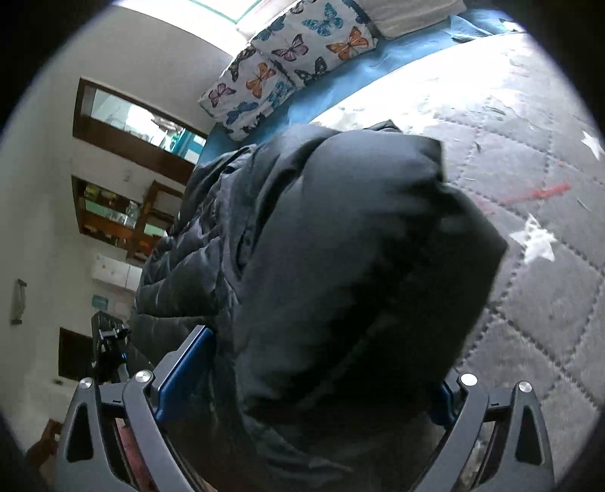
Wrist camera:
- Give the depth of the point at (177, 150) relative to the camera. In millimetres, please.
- around 2417 millimetres
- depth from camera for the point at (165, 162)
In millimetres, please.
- around 2190 millimetres
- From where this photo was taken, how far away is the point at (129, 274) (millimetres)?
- around 3303 millimetres
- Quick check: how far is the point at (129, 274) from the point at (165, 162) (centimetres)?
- around 230.5 centimetres
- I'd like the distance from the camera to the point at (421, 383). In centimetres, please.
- around 6.3 centimetres
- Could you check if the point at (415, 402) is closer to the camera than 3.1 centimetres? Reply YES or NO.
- NO
